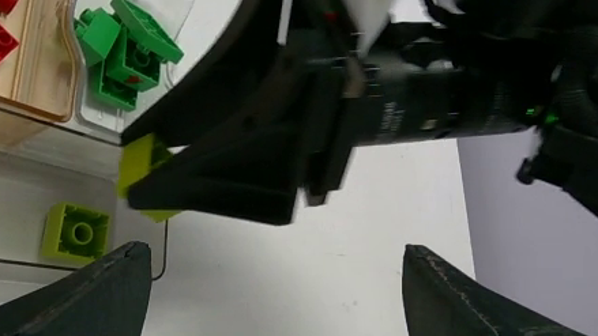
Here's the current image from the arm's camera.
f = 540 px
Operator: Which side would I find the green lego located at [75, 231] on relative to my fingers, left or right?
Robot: The answer is left.
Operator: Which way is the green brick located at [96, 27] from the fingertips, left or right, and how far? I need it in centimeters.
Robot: Maybe 12.3 cm left.
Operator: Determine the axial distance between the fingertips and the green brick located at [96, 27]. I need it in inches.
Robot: 8.6 in along the approach axis.
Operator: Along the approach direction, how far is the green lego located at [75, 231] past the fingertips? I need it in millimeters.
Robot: 113 mm.
